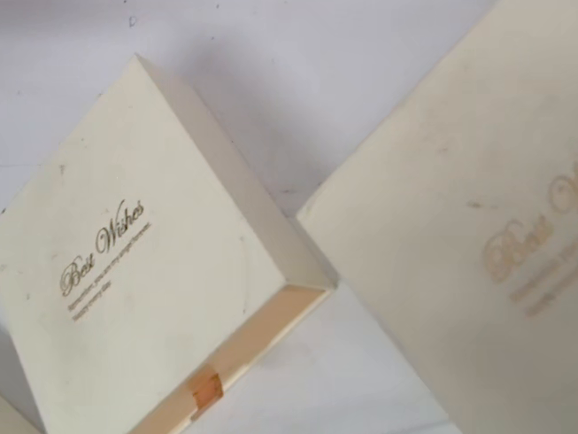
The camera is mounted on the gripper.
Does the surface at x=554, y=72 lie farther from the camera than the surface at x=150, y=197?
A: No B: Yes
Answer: A
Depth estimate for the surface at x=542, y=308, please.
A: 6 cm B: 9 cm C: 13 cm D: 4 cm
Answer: C
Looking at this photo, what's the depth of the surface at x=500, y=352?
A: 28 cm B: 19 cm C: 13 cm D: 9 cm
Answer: C
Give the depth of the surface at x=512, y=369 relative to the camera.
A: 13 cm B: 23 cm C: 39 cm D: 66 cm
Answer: A
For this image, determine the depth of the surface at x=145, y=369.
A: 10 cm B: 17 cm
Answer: B
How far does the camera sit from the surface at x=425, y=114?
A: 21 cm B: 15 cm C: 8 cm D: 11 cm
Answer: B
